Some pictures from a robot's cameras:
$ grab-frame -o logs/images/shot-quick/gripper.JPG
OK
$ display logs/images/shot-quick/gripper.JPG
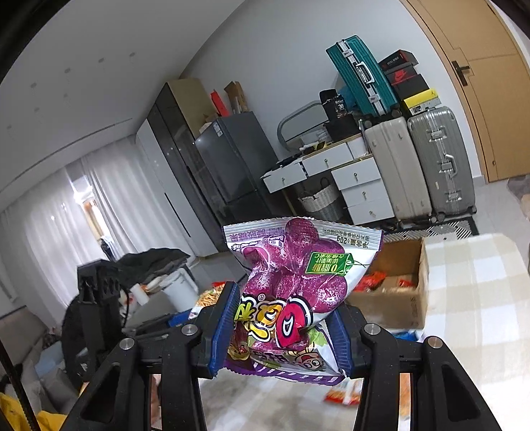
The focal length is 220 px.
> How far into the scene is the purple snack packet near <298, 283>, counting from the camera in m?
roughly 0.10 m
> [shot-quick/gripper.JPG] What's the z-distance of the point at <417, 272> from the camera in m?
roughly 0.42 m
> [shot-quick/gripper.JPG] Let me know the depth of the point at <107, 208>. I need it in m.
roughly 2.99 m
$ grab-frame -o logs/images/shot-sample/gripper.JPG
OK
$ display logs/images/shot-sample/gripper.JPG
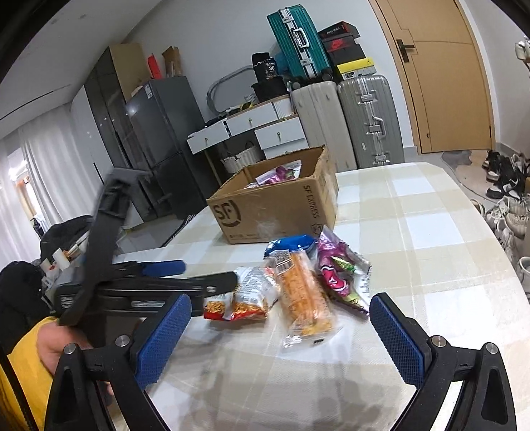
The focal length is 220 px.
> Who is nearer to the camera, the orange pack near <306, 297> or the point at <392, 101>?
the orange pack near <306, 297>
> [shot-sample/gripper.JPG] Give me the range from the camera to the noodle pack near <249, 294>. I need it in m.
roughly 0.23 m
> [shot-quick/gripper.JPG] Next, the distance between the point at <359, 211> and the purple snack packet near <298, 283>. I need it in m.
roughly 1.86 m
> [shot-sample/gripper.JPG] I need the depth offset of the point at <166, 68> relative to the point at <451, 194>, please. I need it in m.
roughly 1.75 m
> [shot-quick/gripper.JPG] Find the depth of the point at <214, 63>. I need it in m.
roughly 2.47 m
